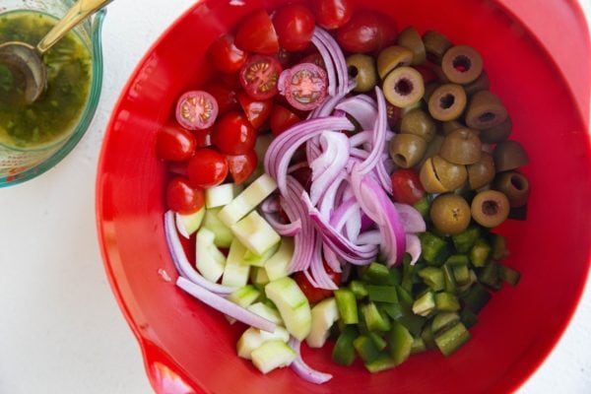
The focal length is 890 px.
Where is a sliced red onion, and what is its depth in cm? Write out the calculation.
Location: (226, 305)
Edge pixels: (176, 281), (274, 330)
Span in pixels = √((274 - 176)² + (330 - 281)²) = 110 px
Actual span ≈ 5.5 cm
Distance = focal length × actual span / span in pixels = 890 × 5.5 / 110 = 44.5 cm
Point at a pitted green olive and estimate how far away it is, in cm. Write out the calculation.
Location: (441, 175)
Edge pixels: (419, 174), (467, 176)
Span in pixels = √((467 - 419)² + (176 - 174)²) = 48 px
Actual span ≈ 2.4 cm
Distance = focal length × actual span / span in pixels = 890 × 2.4 / 48 = 44.5 cm
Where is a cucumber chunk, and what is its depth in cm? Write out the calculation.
Location: (291, 306)
Edge pixels: (277, 280), (306, 336)
Span in pixels = √((306 - 277)² + (336 - 280)²) = 63 px
Actual span ≈ 3.2 cm
Distance = focal length × actual span / span in pixels = 890 × 3.2 / 63 = 45.2 cm
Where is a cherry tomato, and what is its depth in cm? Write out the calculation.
Location: (366, 32)
Edge pixels: (337, 39), (395, 25)
Span in pixels = √((395 - 337)² + (39 - 25)²) = 60 px
Actual span ≈ 3.0 cm
Distance = focal length × actual span / span in pixels = 890 × 3.0 / 60 = 44.5 cm
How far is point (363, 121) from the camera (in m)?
0.46
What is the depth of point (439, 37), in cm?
44.3
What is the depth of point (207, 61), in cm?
43.6
